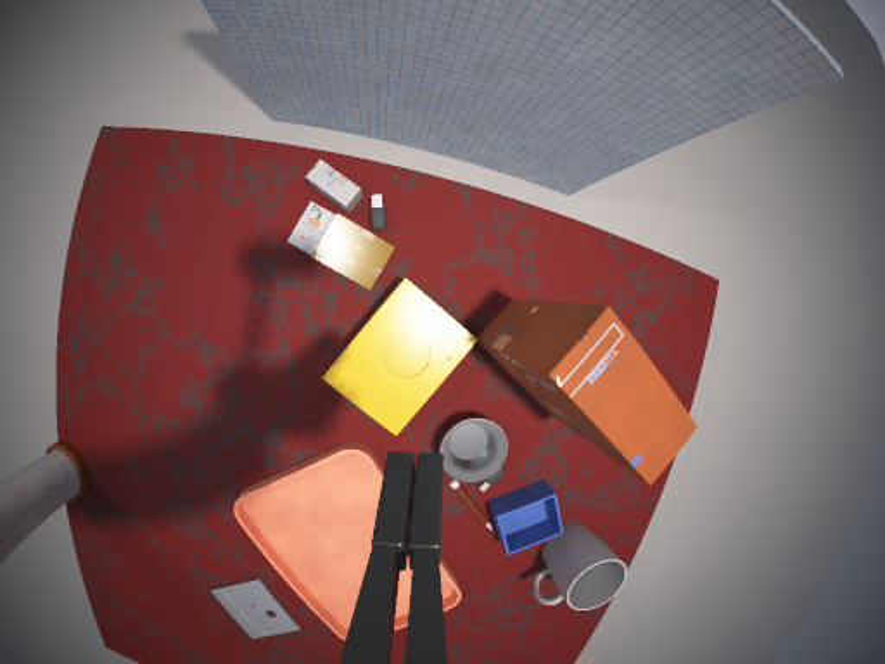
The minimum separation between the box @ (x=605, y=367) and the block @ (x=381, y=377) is 0.3 in.
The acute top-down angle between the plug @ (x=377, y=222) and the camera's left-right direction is 84 deg.
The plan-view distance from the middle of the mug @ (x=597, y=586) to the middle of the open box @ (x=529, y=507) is 4.5 in.
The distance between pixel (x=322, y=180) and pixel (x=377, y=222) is 3.0 in.
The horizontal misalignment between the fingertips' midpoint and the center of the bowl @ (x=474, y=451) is 5.9 in.
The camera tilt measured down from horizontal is 80 deg.
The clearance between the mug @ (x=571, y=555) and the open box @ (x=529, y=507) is 1.0 in.
